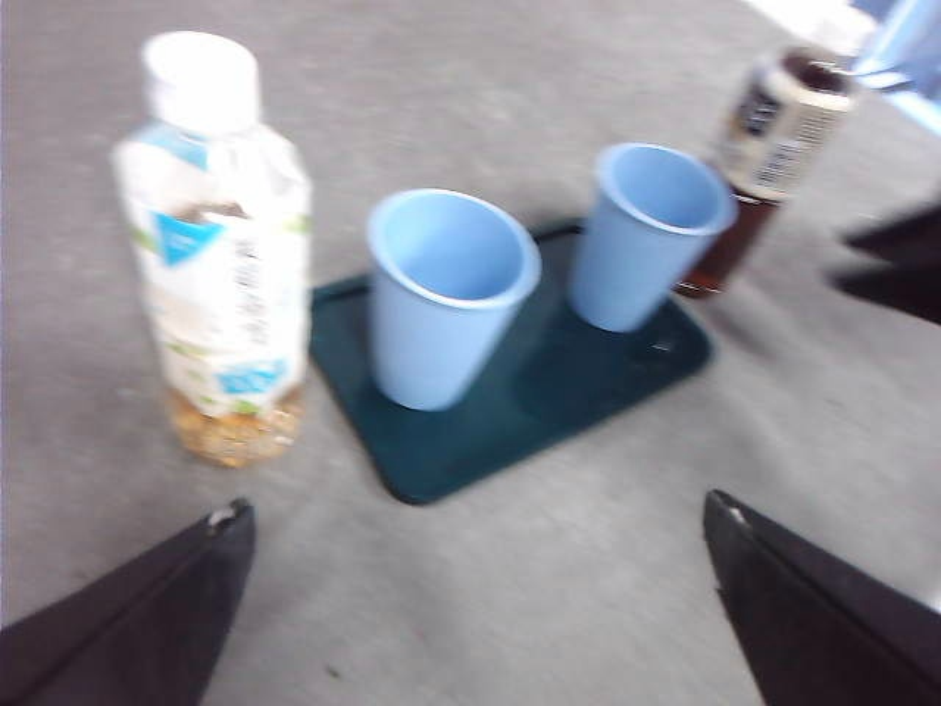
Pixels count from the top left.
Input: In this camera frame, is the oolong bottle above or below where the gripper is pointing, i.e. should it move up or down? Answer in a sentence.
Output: It's up.
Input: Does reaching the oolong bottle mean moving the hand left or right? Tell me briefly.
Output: left
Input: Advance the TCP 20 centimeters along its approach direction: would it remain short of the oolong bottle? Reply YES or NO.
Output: NO
